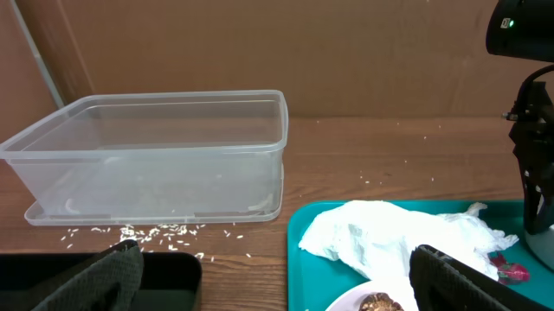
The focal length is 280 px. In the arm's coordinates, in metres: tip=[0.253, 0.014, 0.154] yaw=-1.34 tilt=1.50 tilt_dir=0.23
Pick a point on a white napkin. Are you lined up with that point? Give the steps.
White napkin: at (366, 233)
Going straight down, the gripper lands: below the picture
Offset right in the picture ≈ 0.083 m
Offset up in the picture ≈ 0.126 m
Picture right, in the arm's axes = (cos(yaw), sin(yaw)) = (cos(-1.34), sin(-1.34)) = (0.229, -0.973)
Picture up, in the arm's axes = (-sin(yaw), cos(yaw)) = (0.973, 0.229)
Move = offset right × picture right + offset up × picture up = 0.083 × (0.229, -0.973) + 0.126 × (0.973, 0.229) = (0.142, -0.052) m
New position = tip + move = (0.253, 0.014) + (0.142, -0.052) = (0.395, -0.038) m
Distance to move = √(0.142² + (-0.052)²) = 0.151 m
Lined up (within 0.02 m)? 0.151 ≥ 0.02, so no
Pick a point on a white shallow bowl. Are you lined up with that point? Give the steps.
White shallow bowl: at (395, 288)
Going straight down, the gripper lands: below the picture
Offset right in the picture ≈ 0.100 m
Offset up in the picture ≈ 0.084 m
Picture right, in the arm's axes = (cos(yaw), sin(yaw)) = (cos(-1.34), sin(-1.34)) = (0.229, -0.973)
Picture up, in the arm's axes = (-sin(yaw), cos(yaw)) = (0.973, 0.229)
Move = offset right × picture right + offset up × picture up = 0.100 × (0.229, -0.973) + 0.084 × (0.973, 0.229) = (0.105, -0.078) m
New position = tip + move = (0.253, 0.014) + (0.105, -0.078) = (0.358, -0.064) m
Distance to move = √(0.105² + (-0.078)²) = 0.131 m
Lined up (within 0.02 m)? 0.131 ≥ 0.02, so no
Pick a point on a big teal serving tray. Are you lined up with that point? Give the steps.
Big teal serving tray: at (322, 277)
Going straight down, the gripper lands: below the picture
Offset right in the picture ≈ 0.042 m
Offset up in the picture ≈ 0.108 m
Picture right, in the arm's axes = (cos(yaw), sin(yaw)) = (cos(-1.34), sin(-1.34)) = (0.229, -0.973)
Picture up, in the arm's axes = (-sin(yaw), cos(yaw)) = (0.973, 0.229)
Move = offset right × picture right + offset up × picture up = 0.042 × (0.229, -0.973) + 0.108 × (0.973, 0.229) = (0.115, -0.016) m
New position = tip + move = (0.253, 0.014) + (0.115, -0.016) = (0.368, -0.002) m
Distance to move = √(0.115² + (-0.016)²) = 0.116 m
Lined up (within 0.02 m)? 0.116 ≥ 0.02, so no
